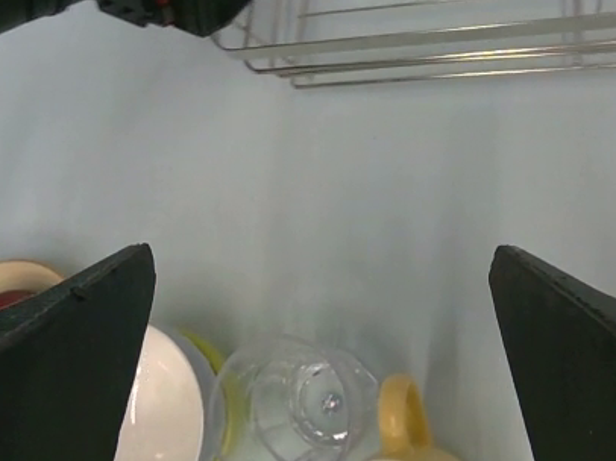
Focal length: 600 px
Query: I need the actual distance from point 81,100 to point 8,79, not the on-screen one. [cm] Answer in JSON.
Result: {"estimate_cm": 10.4}
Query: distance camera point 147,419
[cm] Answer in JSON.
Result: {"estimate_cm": 39.1}
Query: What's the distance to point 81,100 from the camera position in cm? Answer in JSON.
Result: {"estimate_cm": 53.7}
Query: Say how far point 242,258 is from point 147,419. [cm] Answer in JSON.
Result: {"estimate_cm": 12.6}
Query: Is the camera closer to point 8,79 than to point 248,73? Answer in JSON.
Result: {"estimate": false}
